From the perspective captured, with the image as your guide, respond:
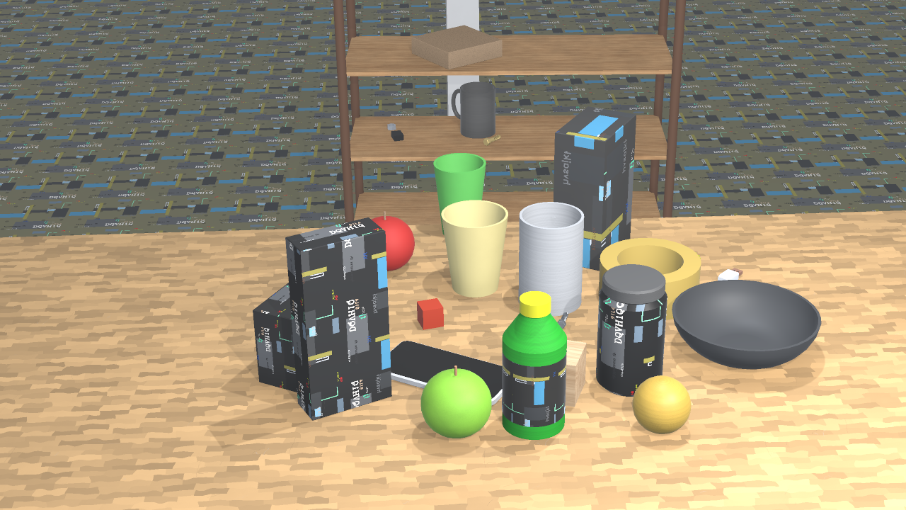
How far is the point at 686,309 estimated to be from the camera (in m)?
1.489

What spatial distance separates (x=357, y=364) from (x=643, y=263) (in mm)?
417

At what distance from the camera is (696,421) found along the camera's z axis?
1.345 metres

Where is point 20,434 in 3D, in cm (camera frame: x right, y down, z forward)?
(-42.8, 17.8, 134.0)

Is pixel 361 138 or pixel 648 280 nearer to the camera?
pixel 648 280

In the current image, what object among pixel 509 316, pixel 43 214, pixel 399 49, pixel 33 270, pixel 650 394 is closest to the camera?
pixel 650 394

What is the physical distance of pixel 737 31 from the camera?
5.309m

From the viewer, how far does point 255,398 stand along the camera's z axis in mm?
1393

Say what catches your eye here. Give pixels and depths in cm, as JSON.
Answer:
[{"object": "box", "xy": [340, 316], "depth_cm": 132.1}, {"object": "ball", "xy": [662, 404], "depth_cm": 129.2}]

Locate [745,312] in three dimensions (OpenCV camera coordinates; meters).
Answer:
(0.326, 0.064, 1.508)

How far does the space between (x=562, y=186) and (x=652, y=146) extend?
1.580 meters

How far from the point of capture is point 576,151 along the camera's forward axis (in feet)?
5.199

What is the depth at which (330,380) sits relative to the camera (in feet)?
4.411

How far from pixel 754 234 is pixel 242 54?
368.2 cm

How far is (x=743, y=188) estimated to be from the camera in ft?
12.989

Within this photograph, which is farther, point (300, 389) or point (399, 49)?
point (399, 49)

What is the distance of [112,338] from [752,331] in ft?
2.329

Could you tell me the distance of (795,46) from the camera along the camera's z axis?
5.134 meters
